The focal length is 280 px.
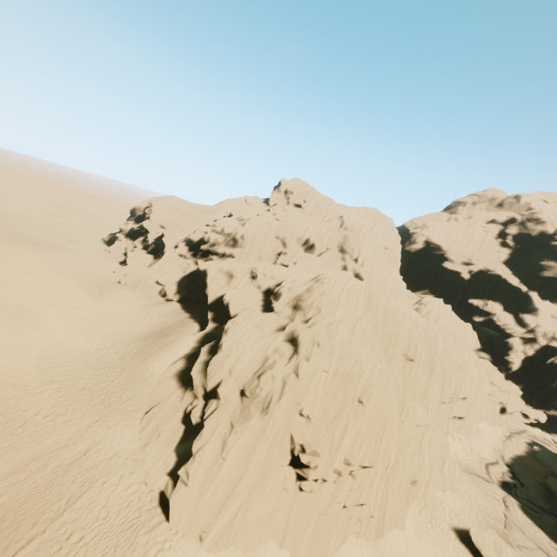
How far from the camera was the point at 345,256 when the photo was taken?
46.8m

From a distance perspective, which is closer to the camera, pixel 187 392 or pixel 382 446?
pixel 382 446

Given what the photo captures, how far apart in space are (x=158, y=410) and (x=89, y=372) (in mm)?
7305

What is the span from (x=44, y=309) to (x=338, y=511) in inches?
1186

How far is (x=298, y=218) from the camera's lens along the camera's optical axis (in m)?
45.2

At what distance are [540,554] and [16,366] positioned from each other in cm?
4384

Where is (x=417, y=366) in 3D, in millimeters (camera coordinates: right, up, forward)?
(15568, -9907, 31234)

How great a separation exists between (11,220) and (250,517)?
79.6 metres

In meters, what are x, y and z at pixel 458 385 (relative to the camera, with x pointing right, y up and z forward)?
(23.13, -13.83, 35.84)

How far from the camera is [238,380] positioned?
66.0 feet

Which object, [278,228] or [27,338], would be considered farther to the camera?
[278,228]

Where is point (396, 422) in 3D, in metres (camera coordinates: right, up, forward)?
(7.91, -9.66, 18.67)

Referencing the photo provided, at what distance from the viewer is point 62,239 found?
56.9 metres

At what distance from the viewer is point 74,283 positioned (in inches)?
1384

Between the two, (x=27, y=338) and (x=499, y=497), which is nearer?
(x=27, y=338)

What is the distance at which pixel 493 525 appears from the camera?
2442cm

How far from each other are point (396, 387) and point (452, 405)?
847 inches

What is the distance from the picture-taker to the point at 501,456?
3581cm

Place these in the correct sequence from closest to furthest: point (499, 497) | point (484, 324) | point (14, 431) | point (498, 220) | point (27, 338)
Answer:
point (14, 431), point (27, 338), point (499, 497), point (484, 324), point (498, 220)

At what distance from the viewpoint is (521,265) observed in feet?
172

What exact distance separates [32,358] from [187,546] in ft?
58.9

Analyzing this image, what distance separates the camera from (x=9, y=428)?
53.4ft

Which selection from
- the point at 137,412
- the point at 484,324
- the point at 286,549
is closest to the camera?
the point at 286,549
